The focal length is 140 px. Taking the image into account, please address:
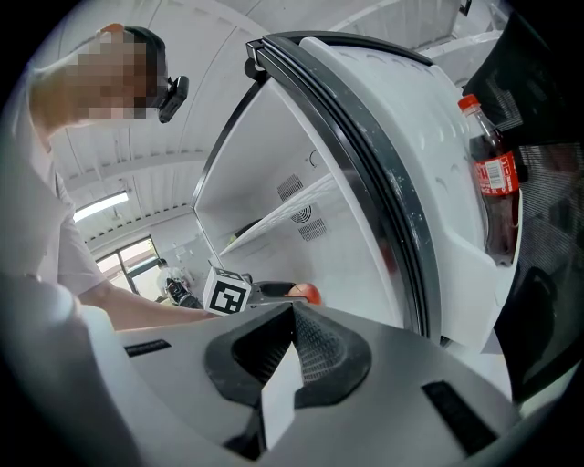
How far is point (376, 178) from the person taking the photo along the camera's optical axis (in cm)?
8.2

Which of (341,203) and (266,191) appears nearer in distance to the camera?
(341,203)

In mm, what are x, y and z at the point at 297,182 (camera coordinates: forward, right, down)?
(378, 13, -146)

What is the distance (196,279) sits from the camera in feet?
8.105

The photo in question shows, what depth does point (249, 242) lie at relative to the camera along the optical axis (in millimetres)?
438

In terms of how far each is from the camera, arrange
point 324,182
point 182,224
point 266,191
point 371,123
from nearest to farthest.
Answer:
point 371,123, point 324,182, point 266,191, point 182,224

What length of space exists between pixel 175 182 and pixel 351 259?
3211 millimetres

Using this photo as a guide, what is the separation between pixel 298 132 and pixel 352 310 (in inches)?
21.09

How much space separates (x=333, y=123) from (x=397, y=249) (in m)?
0.106

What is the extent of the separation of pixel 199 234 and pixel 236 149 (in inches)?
139.61

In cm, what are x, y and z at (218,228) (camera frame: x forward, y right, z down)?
(38.2, -22.0, -1.7)

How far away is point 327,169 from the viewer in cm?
31.9

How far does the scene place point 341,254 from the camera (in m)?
0.377

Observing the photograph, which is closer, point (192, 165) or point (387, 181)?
point (387, 181)

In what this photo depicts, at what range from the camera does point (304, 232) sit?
0.424 metres

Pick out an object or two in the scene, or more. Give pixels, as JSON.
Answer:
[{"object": "door", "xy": [429, 163]}]

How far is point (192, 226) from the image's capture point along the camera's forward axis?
116.97 inches

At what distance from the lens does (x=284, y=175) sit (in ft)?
1.286
